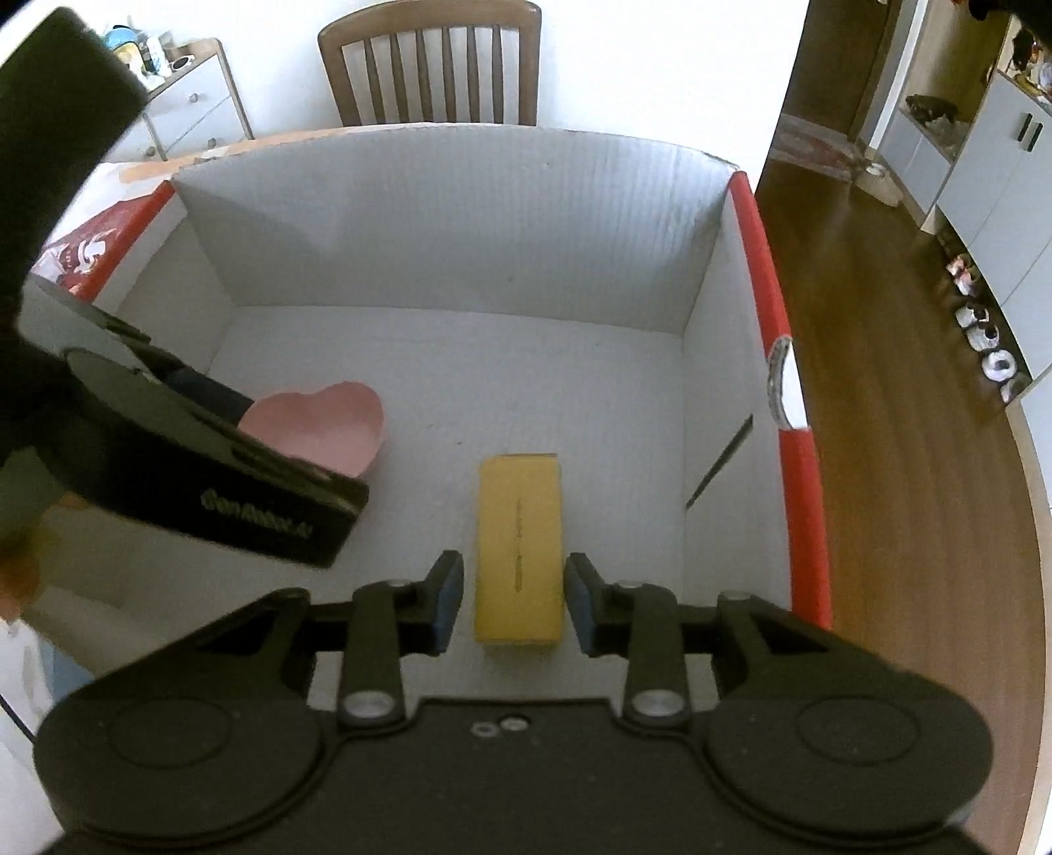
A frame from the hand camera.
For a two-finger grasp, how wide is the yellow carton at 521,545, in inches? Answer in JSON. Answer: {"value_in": 1}
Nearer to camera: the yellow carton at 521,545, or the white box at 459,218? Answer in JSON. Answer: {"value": "yellow carton"}
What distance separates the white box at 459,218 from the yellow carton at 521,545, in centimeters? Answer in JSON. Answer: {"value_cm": 14}
